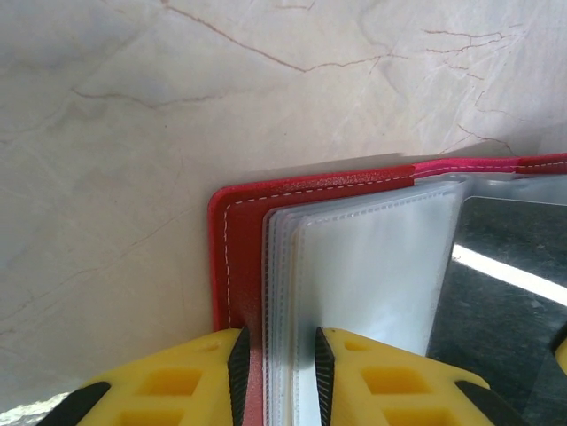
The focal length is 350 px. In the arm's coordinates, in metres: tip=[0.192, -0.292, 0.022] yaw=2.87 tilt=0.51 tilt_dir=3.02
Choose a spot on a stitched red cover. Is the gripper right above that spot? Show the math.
Stitched red cover: at (239, 208)
Spot straight below the gripper: (281, 346)
Offset right in the image ~ -0.009 m
Offset up in the image ~ 0.039 m
Image right, in the arm's axes = (cos(yaw), sin(yaw)) = (cos(2.87), sin(2.87)) = (-0.963, 0.268)
Image up, in the arm's axes = (-sin(yaw), cos(yaw)) = (-0.268, -0.963)
Move = offset right * image right + offset up * image up = -0.009 * (-0.963, 0.268) + 0.039 * (-0.268, -0.963) = (-0.002, -0.040) m
New position = tip + move = (0.192, -0.292) + (-0.002, -0.040) = (0.190, -0.332) m
Length of the move = sqrt((-0.002)**2 + (-0.040)**2) = 0.040 m
Lined up (within 0.02 m)? 0.040 >= 0.02, so no
